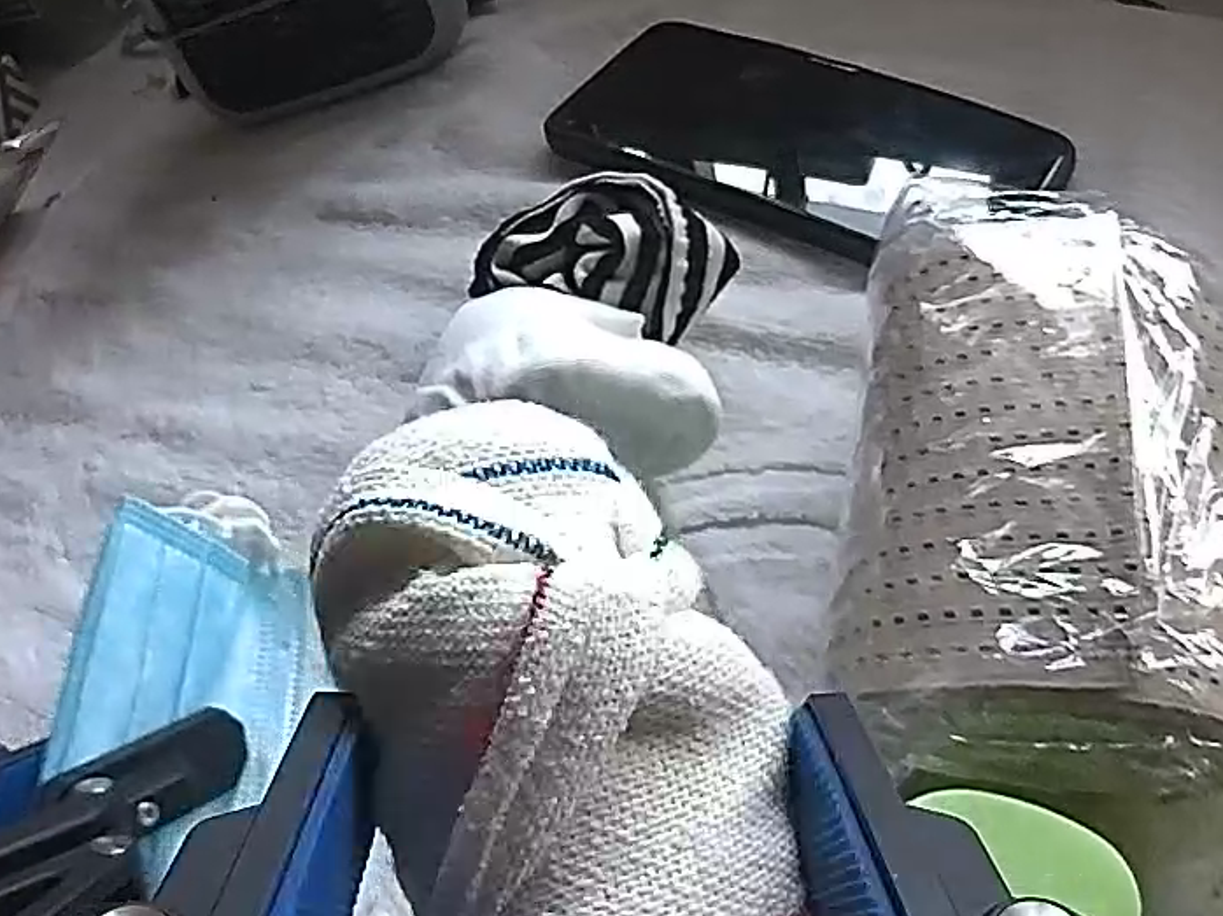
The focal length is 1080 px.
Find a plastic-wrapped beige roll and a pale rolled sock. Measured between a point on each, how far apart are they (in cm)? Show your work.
Plastic-wrapped beige roll: at (1052, 501), depth: about 16.8 cm
Pale rolled sock: at (579, 370), depth: about 23.1 cm
Gap in the image plane: about 8.3 cm
Depth gap = 23.1 - 16.8 = 6.3 cm
Straight-line distance = sqrt(gap in the image plane^2 + depth gap^2) = sqrt(8.3^2 + 6.3^2) = 10.4 cm
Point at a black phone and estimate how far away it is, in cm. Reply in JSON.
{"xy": [806, 133], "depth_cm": 31.8}
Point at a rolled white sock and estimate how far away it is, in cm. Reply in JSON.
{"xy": [579, 732], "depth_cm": 10.2}
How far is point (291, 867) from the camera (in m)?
0.088
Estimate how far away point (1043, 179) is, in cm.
28.7
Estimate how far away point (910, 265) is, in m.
0.220
